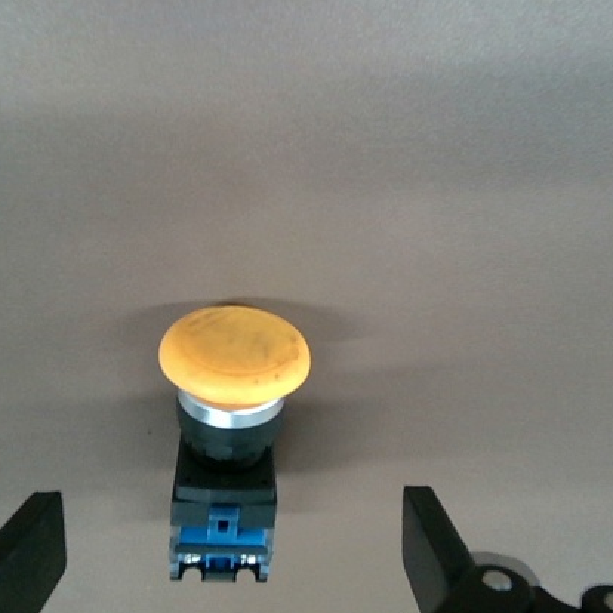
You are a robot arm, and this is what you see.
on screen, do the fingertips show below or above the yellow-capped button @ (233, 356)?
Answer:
below
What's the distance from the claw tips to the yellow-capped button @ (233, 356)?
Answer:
0.048 m
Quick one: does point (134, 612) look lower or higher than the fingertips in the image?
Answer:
lower
